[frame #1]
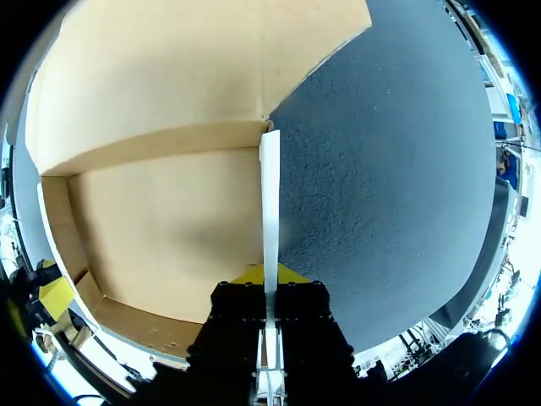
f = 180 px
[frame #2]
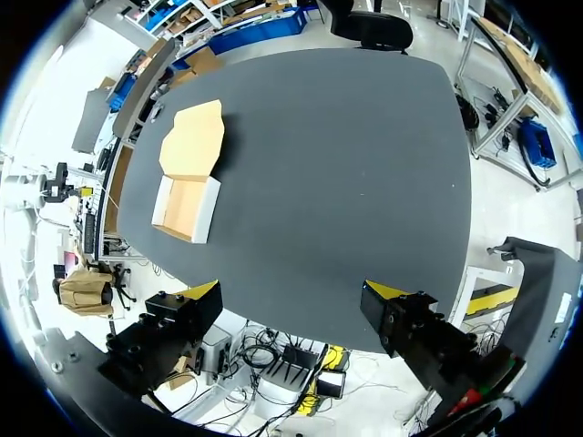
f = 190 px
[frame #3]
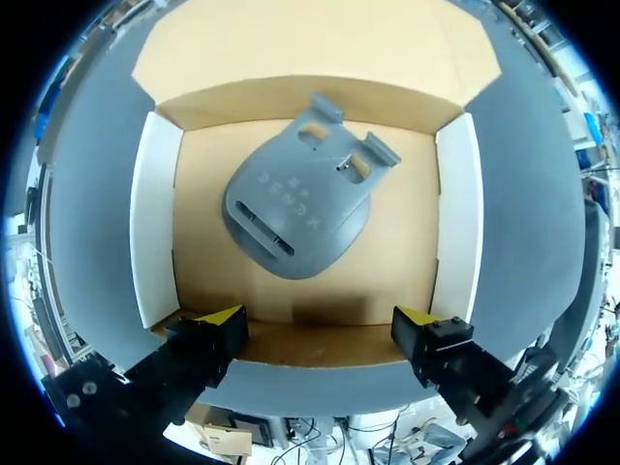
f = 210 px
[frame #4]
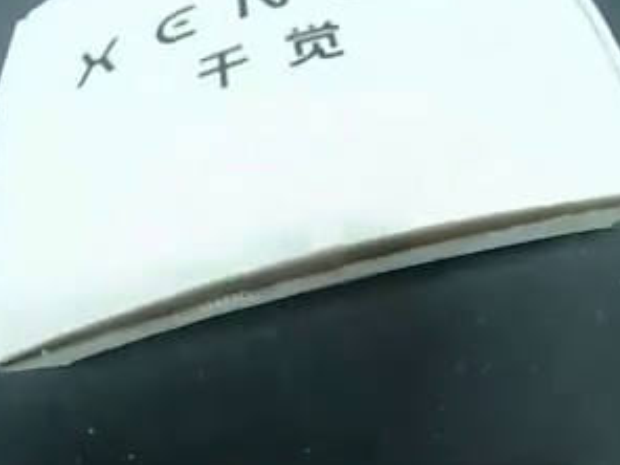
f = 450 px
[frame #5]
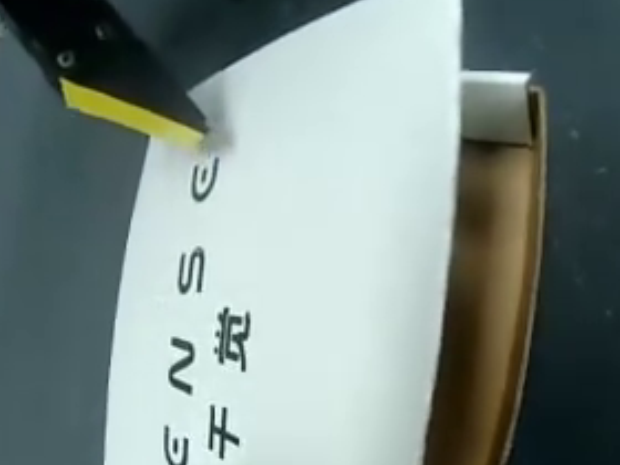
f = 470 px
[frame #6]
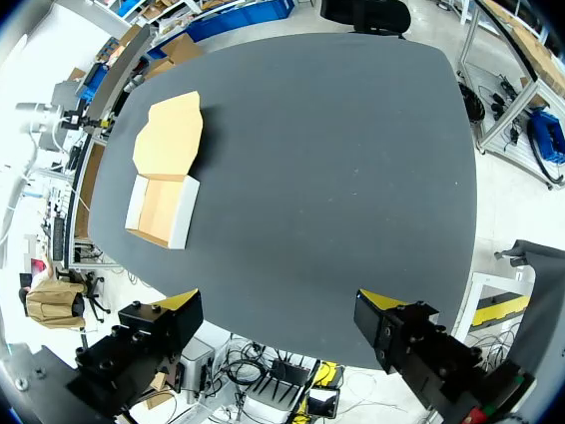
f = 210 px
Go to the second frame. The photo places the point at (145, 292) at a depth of 1.581 m.
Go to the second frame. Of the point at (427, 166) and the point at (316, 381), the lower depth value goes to the point at (427, 166).
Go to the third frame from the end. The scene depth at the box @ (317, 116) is 0.098 m.
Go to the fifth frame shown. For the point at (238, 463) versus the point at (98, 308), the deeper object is the point at (98, 308).
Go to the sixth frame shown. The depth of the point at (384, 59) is 0.318 m.
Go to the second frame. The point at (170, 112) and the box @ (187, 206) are 0.465 m apart.
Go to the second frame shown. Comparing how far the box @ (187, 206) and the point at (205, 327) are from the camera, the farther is the box @ (187, 206).
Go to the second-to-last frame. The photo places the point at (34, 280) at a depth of 0.292 m.
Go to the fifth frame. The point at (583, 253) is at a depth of 0.137 m.
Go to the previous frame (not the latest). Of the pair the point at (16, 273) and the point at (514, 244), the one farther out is the point at (16, 273).
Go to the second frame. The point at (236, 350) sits 0.983 m from the camera.
